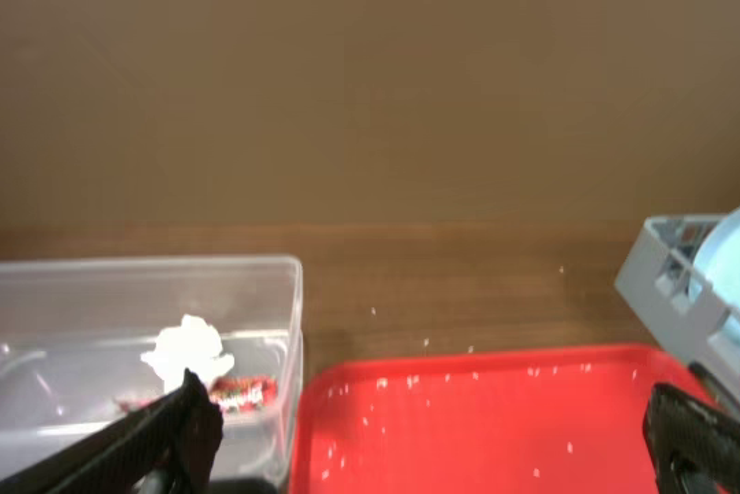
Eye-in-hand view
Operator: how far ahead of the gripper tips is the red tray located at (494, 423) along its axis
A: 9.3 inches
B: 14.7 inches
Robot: A
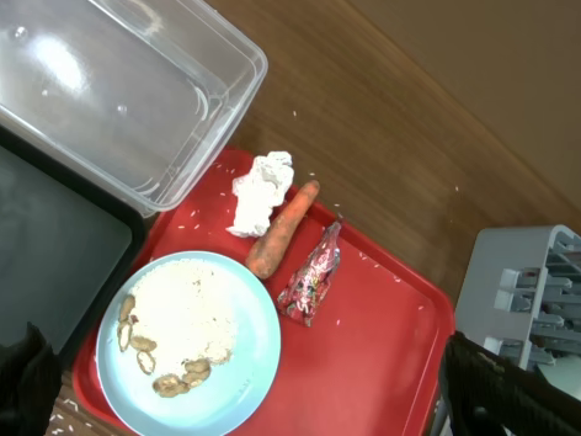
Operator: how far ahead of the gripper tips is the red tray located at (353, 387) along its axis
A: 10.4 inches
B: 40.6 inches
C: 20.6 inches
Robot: A
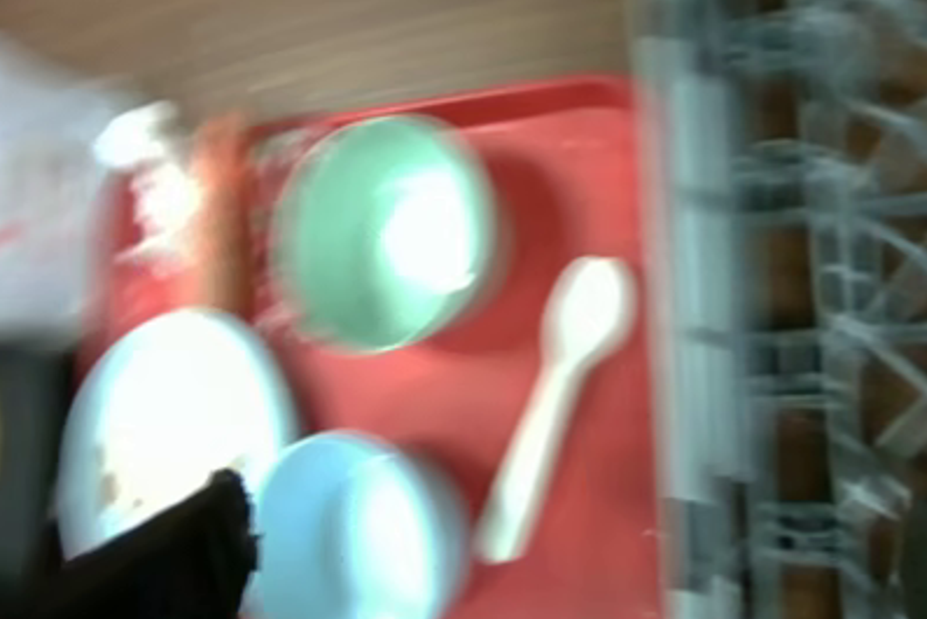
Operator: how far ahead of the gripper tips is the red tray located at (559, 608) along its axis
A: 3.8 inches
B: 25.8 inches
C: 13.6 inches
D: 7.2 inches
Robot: D
